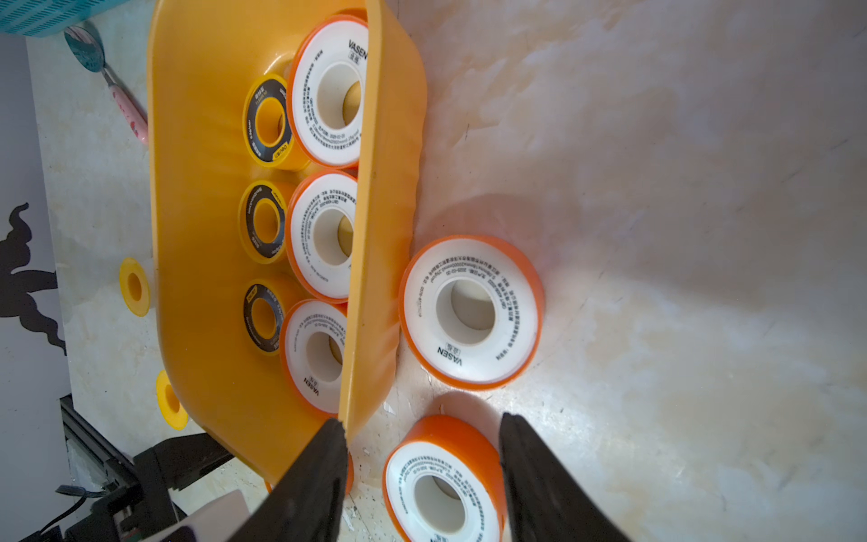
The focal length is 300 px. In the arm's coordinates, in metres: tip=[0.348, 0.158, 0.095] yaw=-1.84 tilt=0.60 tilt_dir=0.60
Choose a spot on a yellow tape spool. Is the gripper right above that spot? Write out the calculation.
Yellow tape spool: pixel (269, 140)
Spot straight below the gripper: (483, 366)
Error right in the picture ≈ -0.156 m
Error up in the picture ≈ 0.119 m
Picture right, in the arm's axes = (cos(yaw), sin(yaw)) = (cos(-1.84), sin(-1.84)) = (-0.266, -0.964)
Picture up, in the arm's axes = (-sin(yaw), cos(yaw)) = (0.964, -0.266)
Move = error right * picture right + error up * picture up = -0.156 * (-0.266, -0.964) + 0.119 * (0.964, -0.266) = (0.156, 0.119) m
New position = tip + move = (0.348, 0.158) + (0.156, 0.119) = (0.504, 0.277) m
Length of the move = sqrt(0.156^2 + 0.119^2) = 0.196 m
Lined up (within 0.02 m)? 0.196 >= 0.02, so no
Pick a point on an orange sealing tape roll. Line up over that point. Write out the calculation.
Orange sealing tape roll: pixel (323, 198)
Spot straight below the gripper: (483, 366)
Error right in the picture ≈ -0.099 m
Error up in the picture ≈ 0.078 m
Picture right, in the arm's axes = (cos(yaw), sin(yaw)) = (cos(-1.84), sin(-1.84)) = (-0.266, -0.964)
Picture up, in the arm's axes = (-sin(yaw), cos(yaw)) = (0.964, -0.266)
Move = error right * picture right + error up * picture up = -0.099 * (-0.266, -0.964) + 0.078 * (0.964, -0.266) = (0.102, 0.075) m
New position = tip + move = (0.348, 0.158) + (0.102, 0.075) = (0.450, 0.233) m
Length of the move = sqrt(0.102^2 + 0.075^2) = 0.127 m
Lined up already (within 0.02 m)? 0.127 >= 0.02, so no
